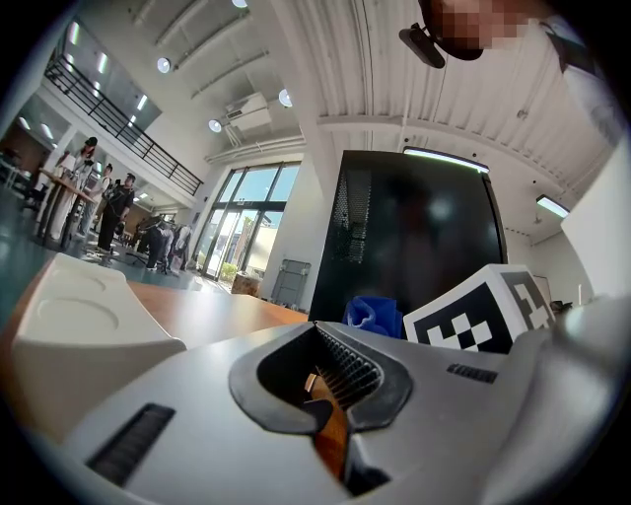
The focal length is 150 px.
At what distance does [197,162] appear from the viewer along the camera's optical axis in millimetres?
4726

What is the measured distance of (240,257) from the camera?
4183mm

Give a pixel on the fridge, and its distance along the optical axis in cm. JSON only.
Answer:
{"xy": [415, 236], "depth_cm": 22.9}

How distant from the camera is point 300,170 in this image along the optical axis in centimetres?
414.1

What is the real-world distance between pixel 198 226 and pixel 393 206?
6485 millimetres

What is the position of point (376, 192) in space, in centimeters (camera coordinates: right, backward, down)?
(12.2, -27.1, -11.3)

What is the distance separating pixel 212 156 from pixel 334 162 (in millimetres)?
6011

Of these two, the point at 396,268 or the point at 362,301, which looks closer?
the point at 362,301

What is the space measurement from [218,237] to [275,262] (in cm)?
279.1

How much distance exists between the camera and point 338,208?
0.919 ft

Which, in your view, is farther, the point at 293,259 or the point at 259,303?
the point at 293,259

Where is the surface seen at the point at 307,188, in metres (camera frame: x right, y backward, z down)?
(-0.190, -3.859, -1.654)

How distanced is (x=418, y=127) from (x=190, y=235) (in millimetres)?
6814

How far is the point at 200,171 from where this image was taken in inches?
199.85

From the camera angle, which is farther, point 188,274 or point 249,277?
point 188,274

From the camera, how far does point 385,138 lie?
5.406 ft

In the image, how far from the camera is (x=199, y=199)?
5.19 m

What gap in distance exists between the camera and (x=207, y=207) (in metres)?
5.02
